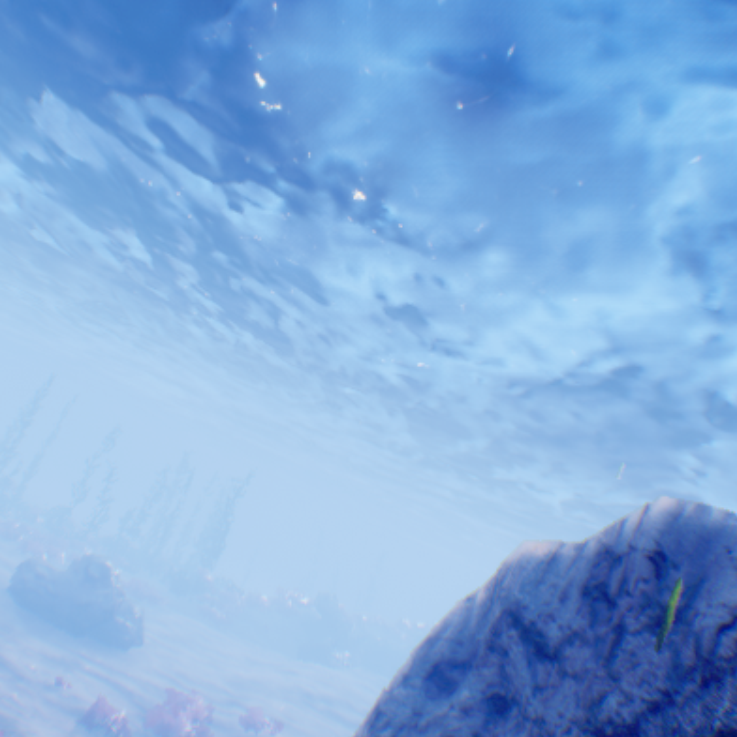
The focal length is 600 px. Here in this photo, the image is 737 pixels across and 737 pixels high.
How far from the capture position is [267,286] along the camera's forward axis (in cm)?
2076

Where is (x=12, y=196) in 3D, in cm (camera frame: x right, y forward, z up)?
(-1421, 2190, 685)

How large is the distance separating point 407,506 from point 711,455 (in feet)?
146

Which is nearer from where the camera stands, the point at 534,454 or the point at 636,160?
the point at 636,160

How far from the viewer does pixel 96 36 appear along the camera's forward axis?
11.0 m

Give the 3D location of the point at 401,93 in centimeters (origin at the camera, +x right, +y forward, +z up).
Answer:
(55, 985, 475)

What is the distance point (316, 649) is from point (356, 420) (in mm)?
12766

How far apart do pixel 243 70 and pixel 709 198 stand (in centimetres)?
833

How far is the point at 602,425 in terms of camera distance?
70.0ft

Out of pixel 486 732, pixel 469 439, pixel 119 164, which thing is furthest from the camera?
pixel 469 439

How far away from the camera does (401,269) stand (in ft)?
52.4

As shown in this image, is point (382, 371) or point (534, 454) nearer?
point (382, 371)

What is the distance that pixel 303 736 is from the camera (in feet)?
66.0

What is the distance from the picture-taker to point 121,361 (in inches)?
1988

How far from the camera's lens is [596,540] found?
568cm

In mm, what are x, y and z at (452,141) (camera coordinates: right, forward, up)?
(1482, 10604, 4142)

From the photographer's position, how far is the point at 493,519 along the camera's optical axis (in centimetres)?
4881

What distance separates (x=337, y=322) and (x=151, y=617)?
55.3ft

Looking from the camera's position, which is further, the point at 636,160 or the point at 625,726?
the point at 636,160

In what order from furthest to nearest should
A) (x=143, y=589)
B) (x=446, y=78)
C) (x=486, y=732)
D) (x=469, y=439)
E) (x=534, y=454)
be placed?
1. (x=143, y=589)
2. (x=469, y=439)
3. (x=534, y=454)
4. (x=446, y=78)
5. (x=486, y=732)

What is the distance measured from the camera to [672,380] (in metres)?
16.4

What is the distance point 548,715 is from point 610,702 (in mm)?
567

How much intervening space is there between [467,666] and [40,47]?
46.6ft
